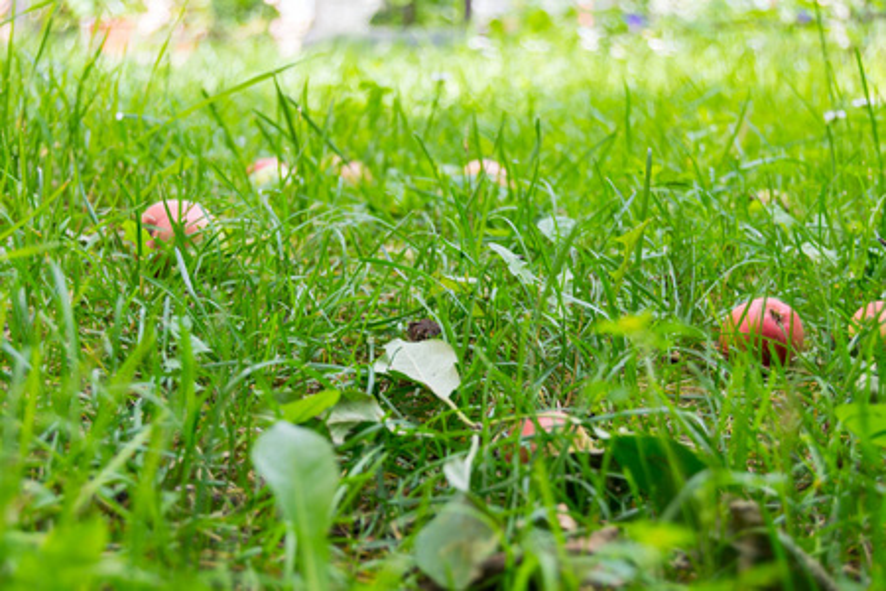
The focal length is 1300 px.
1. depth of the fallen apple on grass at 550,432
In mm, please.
The camera is 795 millimeters from the fallen apple on grass at 550,432.
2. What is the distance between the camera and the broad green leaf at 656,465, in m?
That's 0.746 meters.
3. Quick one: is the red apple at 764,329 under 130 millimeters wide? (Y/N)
Y
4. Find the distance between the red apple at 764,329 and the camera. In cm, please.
Looks like 92.4 centimeters.
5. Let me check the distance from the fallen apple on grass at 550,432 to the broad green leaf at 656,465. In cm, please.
Looks like 7.7 centimeters.
